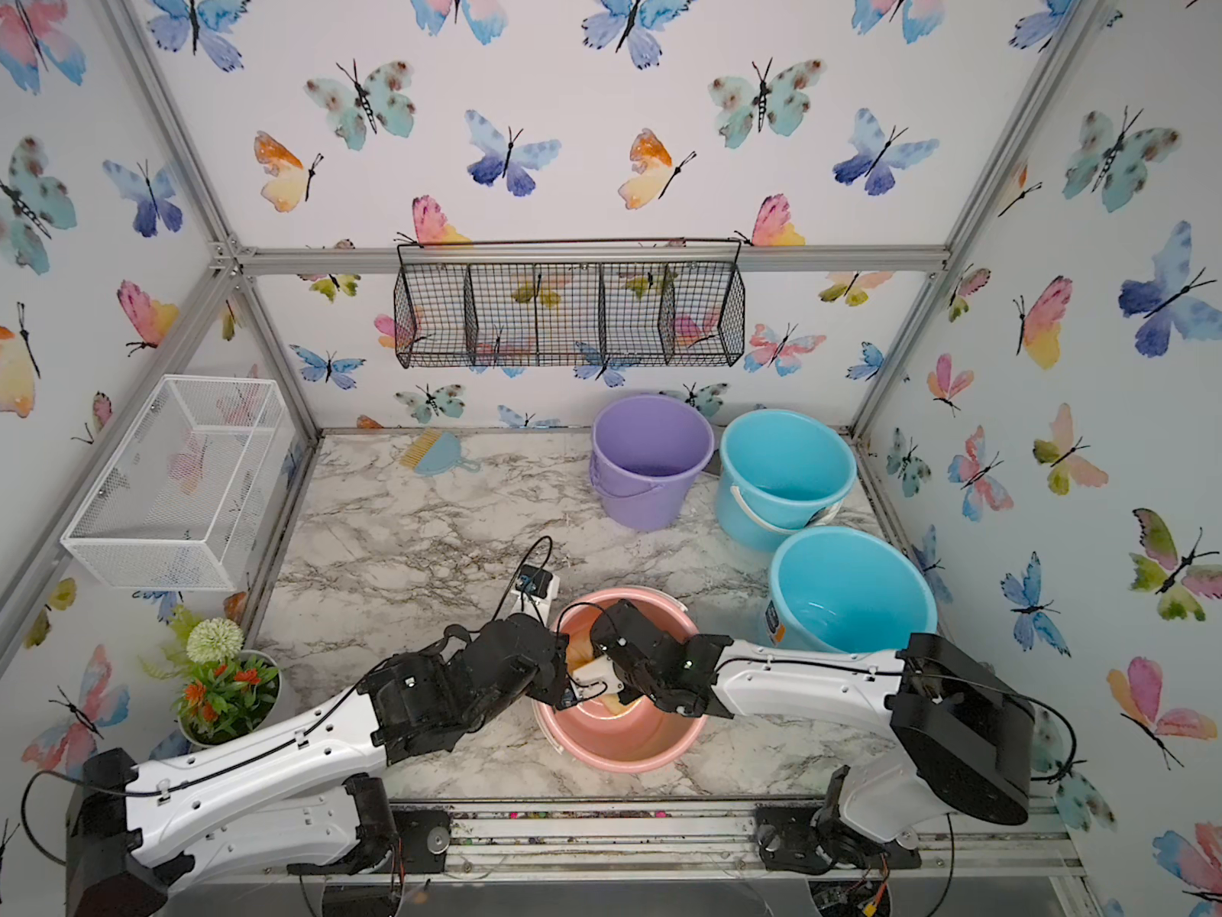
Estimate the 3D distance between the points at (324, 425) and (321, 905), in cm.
88.0
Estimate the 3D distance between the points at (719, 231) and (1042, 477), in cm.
58.9
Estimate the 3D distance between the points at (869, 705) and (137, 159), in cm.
107.7
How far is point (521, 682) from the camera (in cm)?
53.6
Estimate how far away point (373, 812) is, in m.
0.654
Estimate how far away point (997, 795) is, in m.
0.429
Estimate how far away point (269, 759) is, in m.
0.454
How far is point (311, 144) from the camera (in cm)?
83.8
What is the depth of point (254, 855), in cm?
53.2
